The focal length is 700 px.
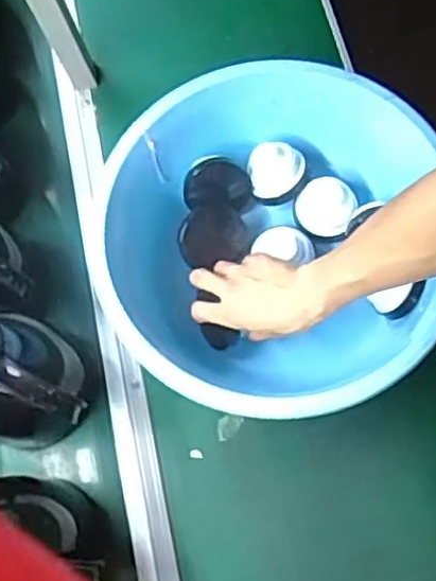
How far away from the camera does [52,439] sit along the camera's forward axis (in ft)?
2.52

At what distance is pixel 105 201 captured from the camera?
2.383ft

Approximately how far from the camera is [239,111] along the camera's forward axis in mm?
776

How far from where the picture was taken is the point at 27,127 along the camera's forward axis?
934 mm

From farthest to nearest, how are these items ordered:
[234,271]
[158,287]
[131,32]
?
1. [131,32]
2. [158,287]
3. [234,271]

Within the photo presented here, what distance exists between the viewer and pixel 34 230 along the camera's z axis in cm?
87.2

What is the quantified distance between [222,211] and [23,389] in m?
0.31

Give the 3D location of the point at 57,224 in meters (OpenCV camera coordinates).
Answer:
(-0.202, -0.086, 0.904)

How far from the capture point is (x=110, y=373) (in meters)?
0.82

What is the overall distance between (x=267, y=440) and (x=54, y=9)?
1.747 ft

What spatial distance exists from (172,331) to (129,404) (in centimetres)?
10.4

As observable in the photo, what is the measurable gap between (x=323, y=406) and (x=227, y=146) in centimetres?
33.7

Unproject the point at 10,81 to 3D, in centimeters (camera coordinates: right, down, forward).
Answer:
(-27.0, -27.5, 92.1)

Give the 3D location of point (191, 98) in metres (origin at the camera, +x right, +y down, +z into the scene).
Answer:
(-0.028, -0.207, 0.740)

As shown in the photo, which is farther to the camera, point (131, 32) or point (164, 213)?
point (131, 32)

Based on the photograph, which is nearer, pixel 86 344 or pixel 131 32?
pixel 86 344

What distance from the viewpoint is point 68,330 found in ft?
2.72

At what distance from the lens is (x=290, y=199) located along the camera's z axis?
79.4 cm

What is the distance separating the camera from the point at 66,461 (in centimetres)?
77.6

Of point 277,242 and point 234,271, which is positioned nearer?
point 234,271

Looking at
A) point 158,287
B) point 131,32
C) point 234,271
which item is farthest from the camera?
point 131,32

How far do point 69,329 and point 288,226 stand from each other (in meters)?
0.28

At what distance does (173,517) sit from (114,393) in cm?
16.0
